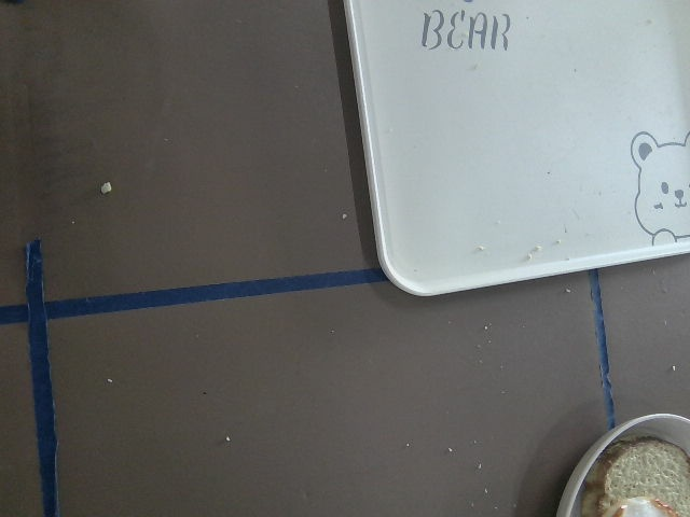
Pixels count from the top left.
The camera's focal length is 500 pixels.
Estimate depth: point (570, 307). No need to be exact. 400mm.
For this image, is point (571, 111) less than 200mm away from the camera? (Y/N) N.
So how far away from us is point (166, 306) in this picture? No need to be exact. 295mm.
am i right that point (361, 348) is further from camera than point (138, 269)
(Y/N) Y.
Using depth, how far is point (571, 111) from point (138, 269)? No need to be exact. 354mm.
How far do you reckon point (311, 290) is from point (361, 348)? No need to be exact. 52mm.
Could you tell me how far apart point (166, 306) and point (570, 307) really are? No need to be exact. 304mm.
